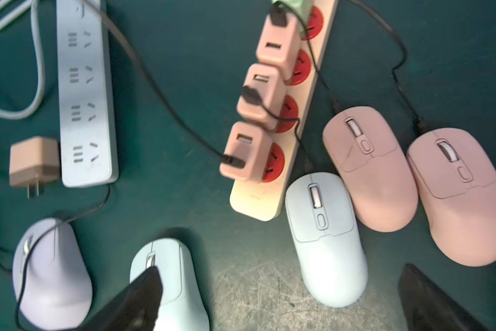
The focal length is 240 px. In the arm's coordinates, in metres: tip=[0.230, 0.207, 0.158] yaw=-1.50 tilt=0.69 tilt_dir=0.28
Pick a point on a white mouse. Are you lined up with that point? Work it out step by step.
White mouse: at (324, 238)
Where the gripper would land if lowered straight down: (303, 241)
Error right in the picture ≈ 0.018 m
Error up in the picture ≈ 0.004 m
Picture right, in the arm's axes = (cos(yaw), sin(yaw)) = (cos(-1.50), sin(-1.50)) = (0.071, -0.997)
Picture up, in the arm's axes = (-sin(yaw), cos(yaw)) = (0.997, 0.071)
Move = error right * picture right + error up * picture up = 0.018 * (0.071, -0.997) + 0.004 * (0.997, 0.071) = (0.005, -0.018) m
Target = tip + move = (0.230, 0.207) + (0.005, -0.018) = (0.235, 0.189) m
Distance to move = sqrt(0.005^2 + (-0.018)^2) = 0.019 m
Lined up (within 0.02 m)? 0.019 < 0.02, so yes
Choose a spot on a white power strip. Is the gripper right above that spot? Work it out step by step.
White power strip: at (86, 92)
Where the gripper would land if lowered straight down: (303, 241)
Error right in the picture ≈ -0.239 m
Error up in the picture ≈ 0.141 m
Picture right, in the arm's axes = (cos(yaw), sin(yaw)) = (cos(-1.50), sin(-1.50)) = (0.071, -0.997)
Picture up, in the arm's axes = (-sin(yaw), cos(yaw)) = (0.997, 0.071)
Move = error right * picture right + error up * picture up = -0.239 * (0.071, -0.997) + 0.141 * (0.997, 0.071) = (0.124, 0.248) m
Target = tip + move = (0.230, 0.207) + (0.124, 0.248) = (0.354, 0.455) m
Distance to move = sqrt(0.124^2 + 0.248^2) = 0.277 m
Lined up (within 0.02 m)? 0.277 >= 0.02, so no
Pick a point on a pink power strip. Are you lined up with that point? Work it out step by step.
Pink power strip: at (255, 201)
Where the gripper would land if lowered straight down: (303, 241)
Error right in the picture ≈ -0.044 m
Error up in the picture ≈ 0.032 m
Picture right, in the arm's axes = (cos(yaw), sin(yaw)) = (cos(-1.50), sin(-1.50)) = (0.071, -0.997)
Picture up, in the arm's axes = (-sin(yaw), cos(yaw)) = (0.997, 0.071)
Move = error right * picture right + error up * picture up = -0.044 * (0.071, -0.997) + 0.032 * (0.997, 0.071) = (0.029, 0.046) m
Target = tip + move = (0.230, 0.207) + (0.029, 0.046) = (0.259, 0.253) m
Distance to move = sqrt(0.029^2 + 0.046^2) = 0.054 m
Lined up (within 0.02 m)? 0.054 >= 0.02, so no
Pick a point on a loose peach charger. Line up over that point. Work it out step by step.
Loose peach charger: at (34, 160)
Where the gripper would land if lowered straight down: (303, 241)
Error right in the picture ≈ -0.300 m
Error up in the picture ≈ 0.071 m
Picture right, in the arm's axes = (cos(yaw), sin(yaw)) = (cos(-1.50), sin(-1.50)) = (0.071, -0.997)
Picture up, in the arm's axes = (-sin(yaw), cos(yaw)) = (0.997, 0.071)
Move = error right * picture right + error up * picture up = -0.300 * (0.071, -0.997) + 0.071 * (0.997, 0.071) = (0.049, 0.304) m
Target = tip + move = (0.230, 0.207) + (0.049, 0.304) = (0.279, 0.511) m
Distance to move = sqrt(0.049^2 + 0.304^2) = 0.308 m
Lined up before moving (within 0.02 m)? 0.308 >= 0.02, so no
